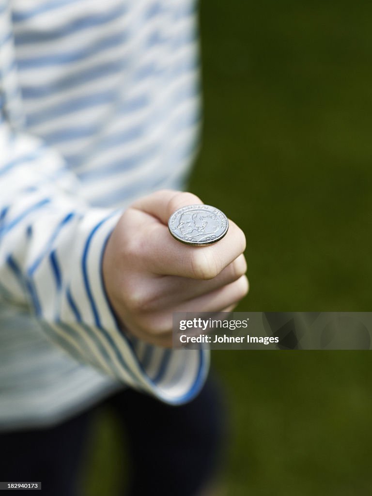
farthest of the surface at x=194, y=367 and the silver coin: The surface at x=194, y=367.
farthest of the surface at x=226, y=295 and the surface at x=37, y=1: The surface at x=37, y=1.
Euclidean distance the silver coin @ x=198, y=224 to the surface at x=59, y=299: 3.8in.
lens-to-surface at x=59, y=299 distance: 17.2in.
range the surface at x=37, y=1 to the surface at x=226, y=295: 7.7in.
